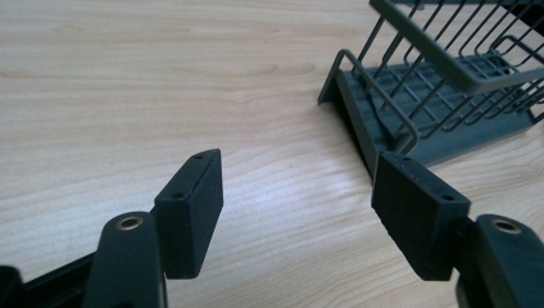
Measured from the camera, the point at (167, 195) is 7.2 cm away.
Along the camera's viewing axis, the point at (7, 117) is 18.1 cm out.
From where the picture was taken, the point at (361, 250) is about 18.8 cm away.
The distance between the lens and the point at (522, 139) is 30.1 cm.
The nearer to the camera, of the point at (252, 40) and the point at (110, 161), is the point at (110, 161).
